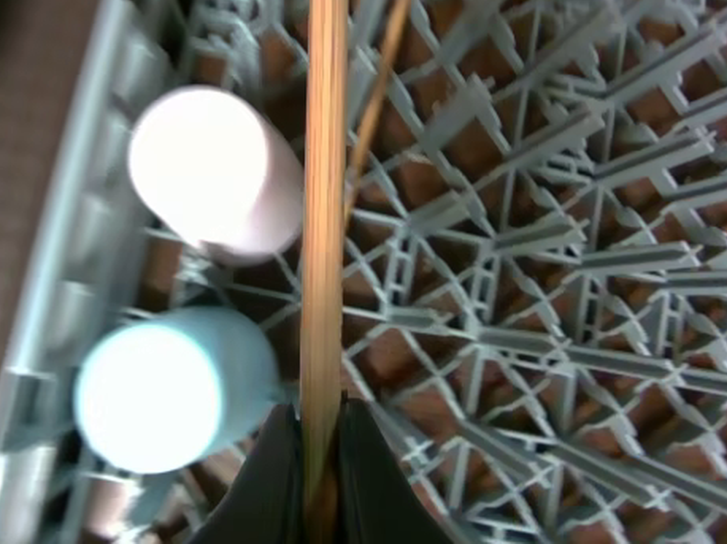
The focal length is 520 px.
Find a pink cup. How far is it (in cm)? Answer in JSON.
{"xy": [216, 170], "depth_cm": 20.3}
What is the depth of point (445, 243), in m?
0.303
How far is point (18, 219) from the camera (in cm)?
29.8
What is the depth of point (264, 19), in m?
0.305
